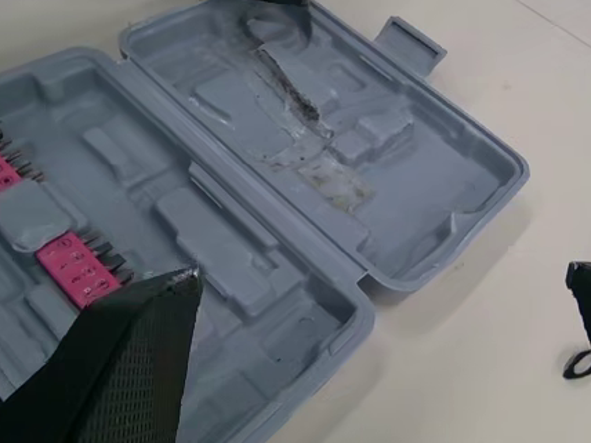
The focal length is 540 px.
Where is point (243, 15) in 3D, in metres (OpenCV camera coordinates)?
(-0.030, -0.122, 0.326)

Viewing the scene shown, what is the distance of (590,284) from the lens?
0.300 ft

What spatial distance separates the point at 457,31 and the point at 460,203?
16.9cm

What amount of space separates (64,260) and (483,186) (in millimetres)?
201

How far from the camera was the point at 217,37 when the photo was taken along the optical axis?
0.316 meters

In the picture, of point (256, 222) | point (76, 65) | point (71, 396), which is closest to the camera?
point (71, 396)

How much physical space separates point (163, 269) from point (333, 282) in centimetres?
6.8

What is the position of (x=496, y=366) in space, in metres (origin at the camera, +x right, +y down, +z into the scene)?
(0.088, 0.064, 0.230)

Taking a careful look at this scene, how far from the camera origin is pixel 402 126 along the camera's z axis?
0.283 metres

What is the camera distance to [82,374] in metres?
0.065

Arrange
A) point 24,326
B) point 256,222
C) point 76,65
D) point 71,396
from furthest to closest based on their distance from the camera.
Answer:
point 76,65 > point 256,222 > point 24,326 > point 71,396

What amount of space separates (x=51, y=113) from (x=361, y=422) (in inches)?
7.80

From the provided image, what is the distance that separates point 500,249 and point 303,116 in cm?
12.3

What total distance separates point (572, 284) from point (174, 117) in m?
0.205

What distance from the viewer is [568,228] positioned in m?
0.282

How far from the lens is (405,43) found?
309mm

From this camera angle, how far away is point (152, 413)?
3.10 inches

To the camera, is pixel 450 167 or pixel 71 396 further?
pixel 450 167

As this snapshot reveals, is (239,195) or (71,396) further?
(239,195)

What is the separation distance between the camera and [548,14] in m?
0.415

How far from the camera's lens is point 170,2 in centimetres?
33.9

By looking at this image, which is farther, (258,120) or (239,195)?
(258,120)

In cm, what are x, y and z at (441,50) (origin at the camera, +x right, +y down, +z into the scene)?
(8.1, -9.5, 29.7)
